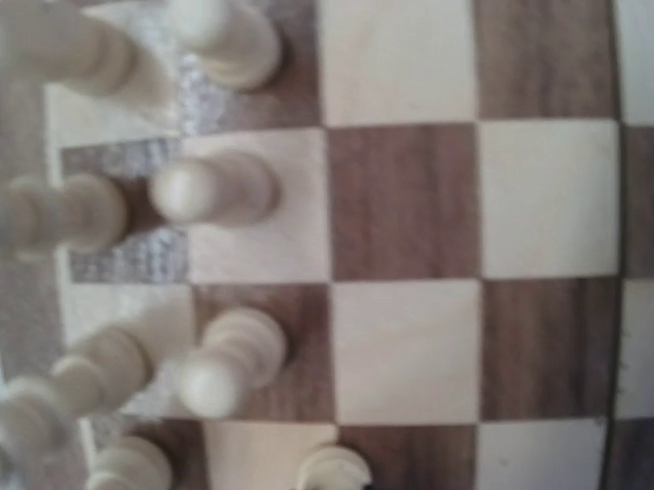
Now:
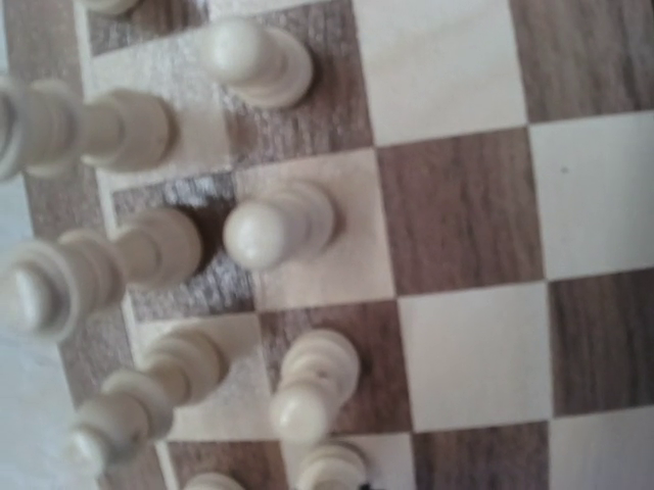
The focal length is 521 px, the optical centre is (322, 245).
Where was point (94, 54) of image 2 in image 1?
[73, 281]
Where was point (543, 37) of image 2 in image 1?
[505, 347]
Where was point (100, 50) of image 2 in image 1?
[79, 279]
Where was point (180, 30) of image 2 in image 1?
[159, 281]
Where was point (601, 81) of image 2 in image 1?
[551, 389]
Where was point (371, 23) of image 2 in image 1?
[345, 315]
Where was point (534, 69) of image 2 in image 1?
[491, 376]
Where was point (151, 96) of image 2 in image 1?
[128, 339]
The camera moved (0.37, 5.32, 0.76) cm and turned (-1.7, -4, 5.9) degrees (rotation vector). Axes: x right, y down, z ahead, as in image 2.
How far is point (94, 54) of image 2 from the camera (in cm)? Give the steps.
Same point in image 1: (73, 281)
Lens distortion: too large to triangulate
Depth by eye: about 10.8 cm
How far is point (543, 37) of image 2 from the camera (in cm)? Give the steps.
Same point in image 1: (505, 347)
Lens distortion: too large to triangulate
Depth by eye: about 9.1 cm
